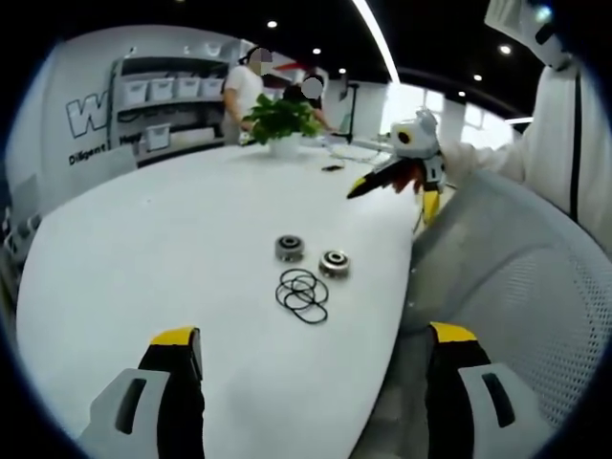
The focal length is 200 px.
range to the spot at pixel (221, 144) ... 91.6 in
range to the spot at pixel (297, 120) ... 30.4 in
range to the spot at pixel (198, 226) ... 12.8 in
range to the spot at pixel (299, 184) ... 22.4 in
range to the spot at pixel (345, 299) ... 8.8 in
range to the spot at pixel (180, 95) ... 55.9 in
